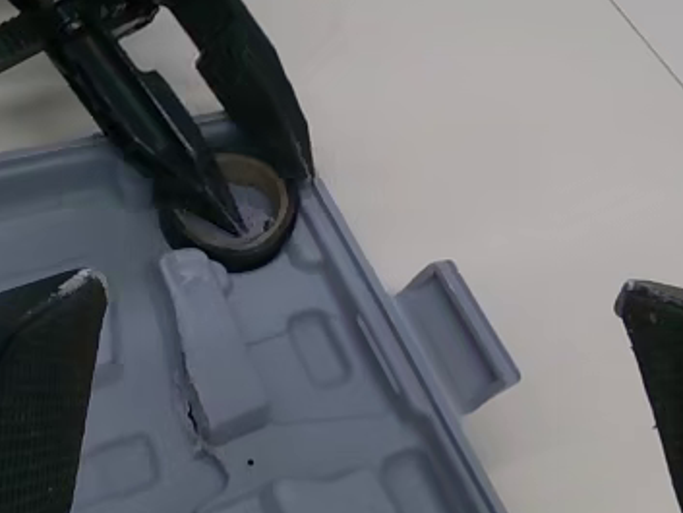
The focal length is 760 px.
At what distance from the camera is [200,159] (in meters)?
0.211

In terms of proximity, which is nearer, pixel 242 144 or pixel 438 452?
pixel 438 452

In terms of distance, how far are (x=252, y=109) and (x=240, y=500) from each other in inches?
4.55

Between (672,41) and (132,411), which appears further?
(672,41)

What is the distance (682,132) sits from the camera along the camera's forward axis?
335 millimetres

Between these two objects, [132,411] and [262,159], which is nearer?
[132,411]

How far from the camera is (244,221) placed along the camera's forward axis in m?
0.232

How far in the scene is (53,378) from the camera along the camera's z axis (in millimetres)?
81

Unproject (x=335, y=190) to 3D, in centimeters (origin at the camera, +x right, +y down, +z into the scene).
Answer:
(-0.2, -2.3, 26.4)

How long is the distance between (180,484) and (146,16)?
13.9 centimetres

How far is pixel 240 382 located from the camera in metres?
0.201

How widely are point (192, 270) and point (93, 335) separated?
0.119 metres

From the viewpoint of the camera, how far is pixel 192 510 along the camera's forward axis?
188 mm

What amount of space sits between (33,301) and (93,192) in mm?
157

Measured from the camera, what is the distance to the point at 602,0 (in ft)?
1.232

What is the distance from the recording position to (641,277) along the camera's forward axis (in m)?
0.280

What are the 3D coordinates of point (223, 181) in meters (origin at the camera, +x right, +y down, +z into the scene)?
(-0.035, -0.022, 0.219)
